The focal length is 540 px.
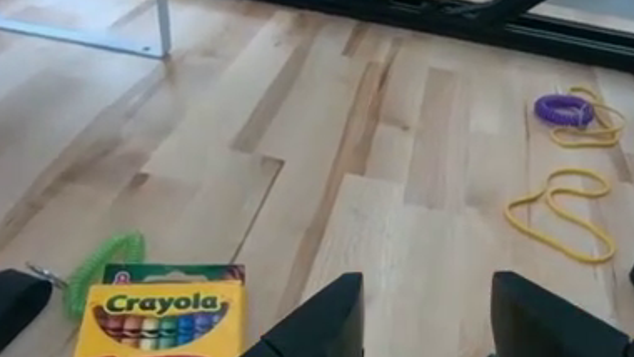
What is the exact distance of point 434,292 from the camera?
0.303m

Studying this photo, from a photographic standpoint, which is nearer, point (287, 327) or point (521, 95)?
point (287, 327)

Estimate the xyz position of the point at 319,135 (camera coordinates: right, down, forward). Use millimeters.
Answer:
(3, -32, 421)

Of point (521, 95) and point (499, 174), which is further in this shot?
point (521, 95)

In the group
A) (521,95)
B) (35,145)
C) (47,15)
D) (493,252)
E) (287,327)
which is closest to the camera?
(287,327)

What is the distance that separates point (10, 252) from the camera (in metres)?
0.312

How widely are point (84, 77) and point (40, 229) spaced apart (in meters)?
0.181

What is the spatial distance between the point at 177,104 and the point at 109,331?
0.229 meters

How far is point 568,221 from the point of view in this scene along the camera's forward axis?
1.173 ft

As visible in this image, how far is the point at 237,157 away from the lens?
1.290 ft

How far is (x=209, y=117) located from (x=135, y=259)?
15.5 centimetres

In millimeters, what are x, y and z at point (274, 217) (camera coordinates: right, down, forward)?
(-26, 25, 346)

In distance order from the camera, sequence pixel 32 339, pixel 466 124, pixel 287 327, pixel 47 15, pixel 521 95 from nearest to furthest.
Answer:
1. pixel 287 327
2. pixel 32 339
3. pixel 466 124
4. pixel 521 95
5. pixel 47 15

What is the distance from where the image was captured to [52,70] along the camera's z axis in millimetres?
471

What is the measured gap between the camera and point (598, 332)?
0.239 ft

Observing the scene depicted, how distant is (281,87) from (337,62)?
7.6 centimetres

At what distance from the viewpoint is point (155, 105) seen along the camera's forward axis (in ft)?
1.443

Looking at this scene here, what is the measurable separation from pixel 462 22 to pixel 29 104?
1.372 ft

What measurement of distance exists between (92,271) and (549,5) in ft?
2.015

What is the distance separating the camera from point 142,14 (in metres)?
0.575

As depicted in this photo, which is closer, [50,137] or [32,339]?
[32,339]

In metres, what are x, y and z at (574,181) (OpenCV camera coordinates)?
(0.198, 0.002, 0.395)

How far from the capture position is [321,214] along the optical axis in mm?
351
